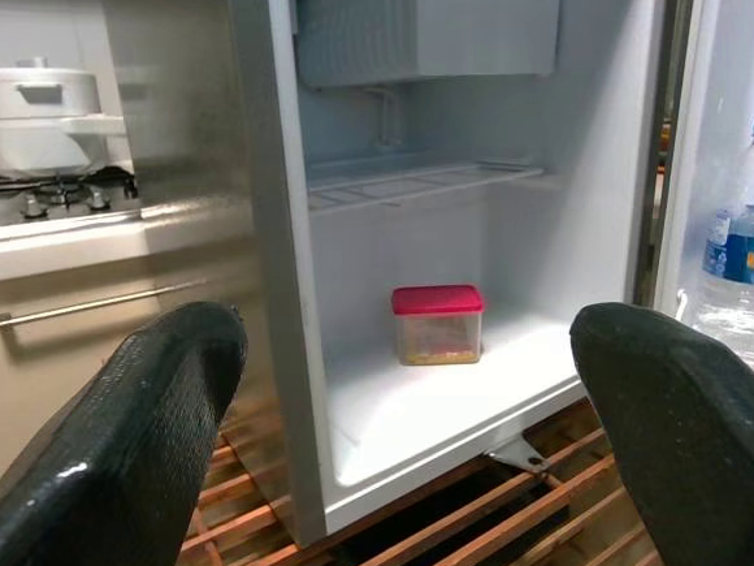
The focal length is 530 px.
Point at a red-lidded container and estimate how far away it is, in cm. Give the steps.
Location: (438, 316)
Edge pixels: (396, 326), (479, 323)
Size in the image = √((479 - 396)² + (326 - 323)²) = 83 px
Actual size ≈ 8.4 cm
Depth = focal length · actual size / size in the image = 530 · 8.4 / 83 = 53.6 cm
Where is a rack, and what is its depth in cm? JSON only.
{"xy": [343, 185], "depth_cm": 55.0}
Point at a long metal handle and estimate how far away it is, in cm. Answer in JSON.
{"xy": [3, 322], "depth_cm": 62.4}
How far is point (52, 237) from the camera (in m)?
0.641
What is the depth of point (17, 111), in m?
0.842
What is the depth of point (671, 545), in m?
0.077
